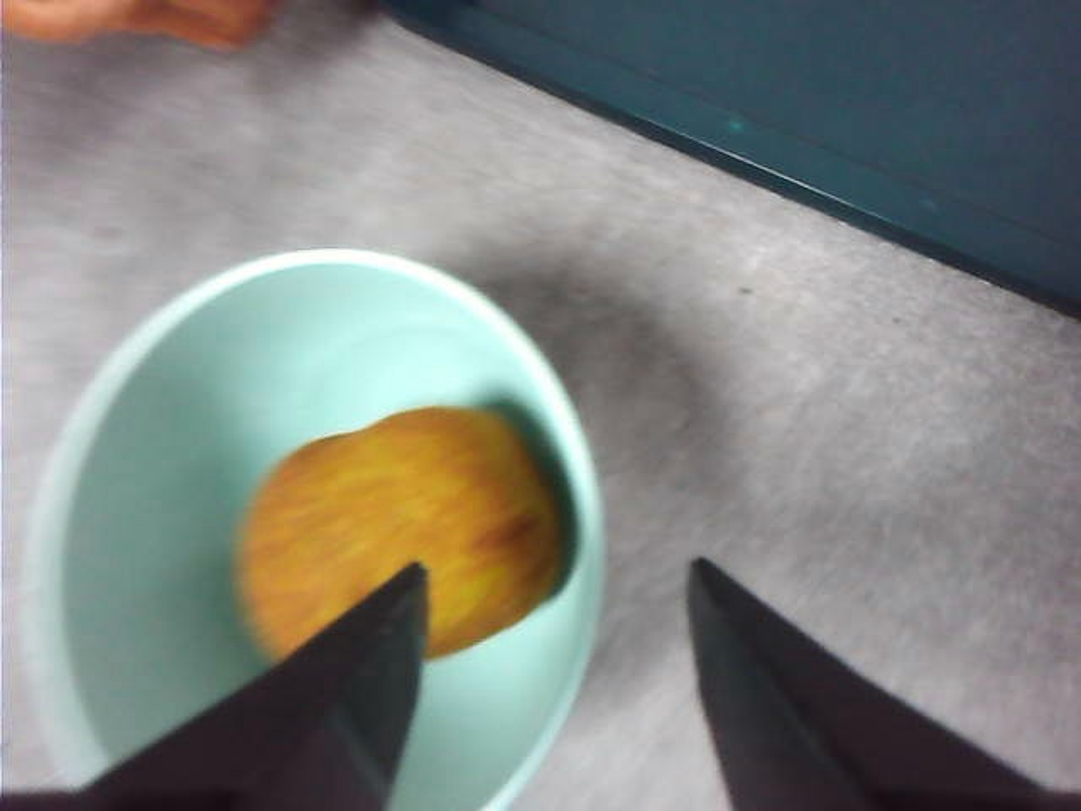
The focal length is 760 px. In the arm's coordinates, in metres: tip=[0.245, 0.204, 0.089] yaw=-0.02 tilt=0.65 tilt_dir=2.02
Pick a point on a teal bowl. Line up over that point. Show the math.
Teal bowl: pixel (298, 347)
Going straight down, the gripper lands at: (592, 582)
Error right in the picture ≈ -0.076 m
Error up in the picture ≈ 0.053 m
Picture right, in the arm's axes = (cos(yaw), sin(yaw)) = (cos(-0.02), sin(-0.02)) = (1.000, -0.020)
Picture up, in the arm's axes = (-sin(yaw), cos(yaw)) = (0.020, 1.000)
Move = error right × picture right + error up × picture up = -0.076 × (1.000, -0.020) + 0.053 × (0.020, 1.000) = (-0.075, 0.055) m
Target = tip + move = (0.245, 0.204) + (-0.075, 0.055) = (0.170, 0.259) m
Length of the move = √((-0.075)² + 0.055²) = 0.093 m
Lined up before moving (within 0.02 m)? 0.093 ≥ 0.02, so no
